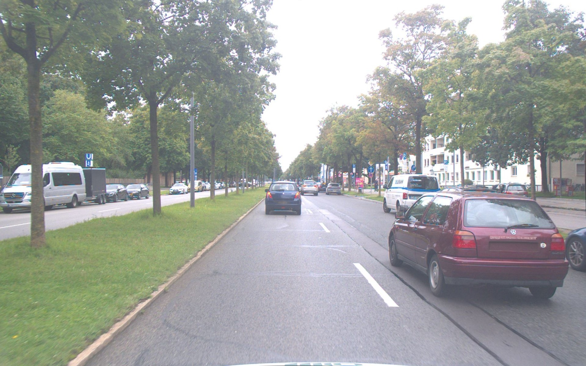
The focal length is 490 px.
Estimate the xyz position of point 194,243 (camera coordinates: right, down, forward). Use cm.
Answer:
(-220, 129, 1047)

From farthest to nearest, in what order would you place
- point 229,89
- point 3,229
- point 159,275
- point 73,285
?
1. point 3,229
2. point 229,89
3. point 159,275
4. point 73,285

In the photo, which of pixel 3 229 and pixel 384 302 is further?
pixel 3 229

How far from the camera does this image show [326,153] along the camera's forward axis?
227 ft

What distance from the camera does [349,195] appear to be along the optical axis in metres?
56.7

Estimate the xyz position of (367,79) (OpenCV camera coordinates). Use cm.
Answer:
(447, -618, 3169)

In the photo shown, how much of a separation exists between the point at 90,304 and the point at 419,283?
472 cm

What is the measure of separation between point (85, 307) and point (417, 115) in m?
26.7

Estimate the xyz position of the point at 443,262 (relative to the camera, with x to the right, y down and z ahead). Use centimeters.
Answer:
(192, 104, 653)

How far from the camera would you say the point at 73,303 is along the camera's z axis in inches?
210

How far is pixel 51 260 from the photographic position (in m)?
7.71

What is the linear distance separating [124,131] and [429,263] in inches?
3099

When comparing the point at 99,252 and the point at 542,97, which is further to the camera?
the point at 542,97

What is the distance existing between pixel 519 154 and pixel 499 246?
4106cm

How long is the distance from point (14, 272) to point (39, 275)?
0.44 meters

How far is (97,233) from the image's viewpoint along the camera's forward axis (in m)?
12.0

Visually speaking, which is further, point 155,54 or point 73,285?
point 155,54

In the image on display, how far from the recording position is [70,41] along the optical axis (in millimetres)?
9170

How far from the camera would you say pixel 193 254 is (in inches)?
359

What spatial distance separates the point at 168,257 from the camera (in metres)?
8.41

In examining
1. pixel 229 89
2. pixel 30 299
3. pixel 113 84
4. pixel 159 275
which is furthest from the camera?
pixel 229 89

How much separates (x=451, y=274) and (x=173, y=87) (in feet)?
37.6

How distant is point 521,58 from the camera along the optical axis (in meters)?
14.5
